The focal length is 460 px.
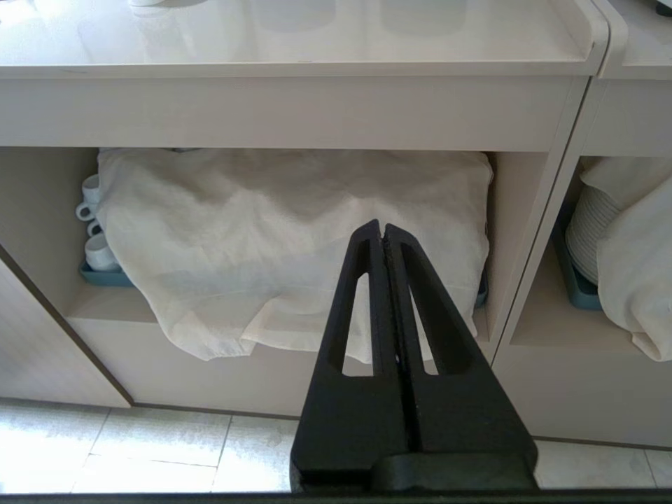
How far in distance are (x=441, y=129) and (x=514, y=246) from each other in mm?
244

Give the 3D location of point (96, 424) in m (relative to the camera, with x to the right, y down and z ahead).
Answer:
(-0.602, 0.435, 1.147)

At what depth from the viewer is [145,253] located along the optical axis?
0.848 m

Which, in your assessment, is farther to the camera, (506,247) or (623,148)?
(506,247)

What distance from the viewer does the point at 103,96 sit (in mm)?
520

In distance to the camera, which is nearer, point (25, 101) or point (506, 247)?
point (25, 101)

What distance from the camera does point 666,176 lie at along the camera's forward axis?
630 millimetres

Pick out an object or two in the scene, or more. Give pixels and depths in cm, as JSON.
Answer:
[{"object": "cloth", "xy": [286, 238], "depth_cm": 78.4}]

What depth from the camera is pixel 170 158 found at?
0.866 metres

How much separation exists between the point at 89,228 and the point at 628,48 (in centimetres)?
94.4

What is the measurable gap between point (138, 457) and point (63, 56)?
3.047 ft

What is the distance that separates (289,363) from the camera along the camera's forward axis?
90.4cm

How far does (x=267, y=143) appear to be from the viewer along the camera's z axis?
0.544m

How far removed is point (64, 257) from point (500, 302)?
31.76 inches

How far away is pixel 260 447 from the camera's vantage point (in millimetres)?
1081

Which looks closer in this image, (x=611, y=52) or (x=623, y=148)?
(x=611, y=52)

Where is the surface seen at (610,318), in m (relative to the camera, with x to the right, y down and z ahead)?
(0.477, 0.115, 0.775)

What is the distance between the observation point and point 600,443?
1.023m
